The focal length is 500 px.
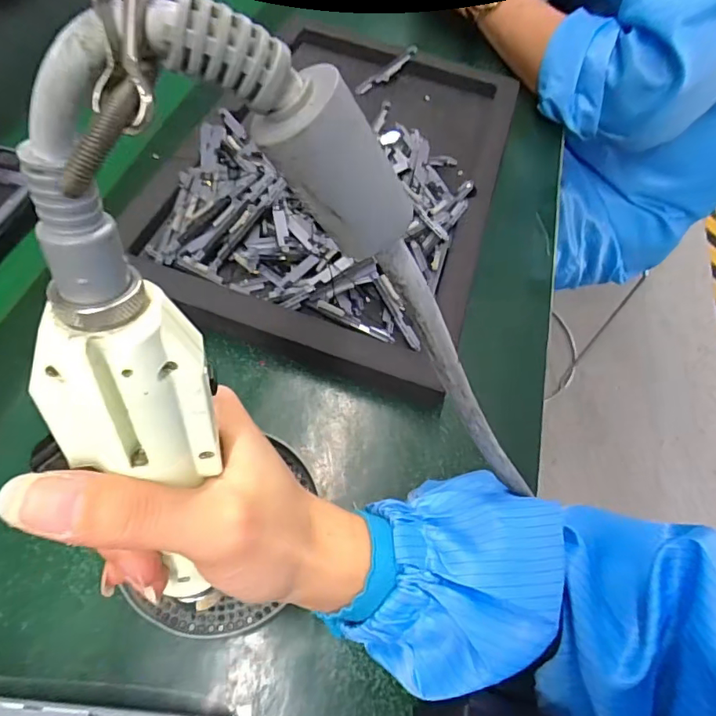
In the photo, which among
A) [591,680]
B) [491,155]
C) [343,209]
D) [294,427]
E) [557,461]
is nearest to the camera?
[343,209]

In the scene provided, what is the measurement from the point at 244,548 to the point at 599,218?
27.15 inches

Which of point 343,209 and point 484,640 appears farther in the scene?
point 484,640

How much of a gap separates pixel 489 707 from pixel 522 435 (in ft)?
0.622

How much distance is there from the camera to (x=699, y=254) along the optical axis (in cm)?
137.4

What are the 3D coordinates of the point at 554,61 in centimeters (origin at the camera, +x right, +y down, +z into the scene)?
(20.3, -30.7, 51.4)

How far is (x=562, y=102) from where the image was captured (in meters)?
0.520

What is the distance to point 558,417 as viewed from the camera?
1141 mm

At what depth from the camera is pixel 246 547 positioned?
6.13 inches

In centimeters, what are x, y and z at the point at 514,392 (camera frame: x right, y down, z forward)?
(12.0, 2.6, 38.2)

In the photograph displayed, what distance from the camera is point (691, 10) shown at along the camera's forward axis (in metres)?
0.413

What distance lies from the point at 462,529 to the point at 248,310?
0.221 metres

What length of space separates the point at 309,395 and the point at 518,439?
154 mm

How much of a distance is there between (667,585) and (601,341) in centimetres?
107.1

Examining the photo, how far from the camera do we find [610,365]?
3.870 feet

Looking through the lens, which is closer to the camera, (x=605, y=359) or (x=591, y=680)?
(x=591, y=680)

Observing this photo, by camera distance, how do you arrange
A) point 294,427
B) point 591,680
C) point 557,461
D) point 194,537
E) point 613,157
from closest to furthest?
point 194,537 → point 591,680 → point 294,427 → point 613,157 → point 557,461

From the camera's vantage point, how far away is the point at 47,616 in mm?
264

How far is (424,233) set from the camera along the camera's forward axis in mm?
409

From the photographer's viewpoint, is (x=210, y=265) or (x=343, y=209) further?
(x=210, y=265)

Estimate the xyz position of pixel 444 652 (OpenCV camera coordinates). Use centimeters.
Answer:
(3.5, 11.9, 20.1)

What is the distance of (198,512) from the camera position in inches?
5.83

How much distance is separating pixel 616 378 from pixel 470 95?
862mm
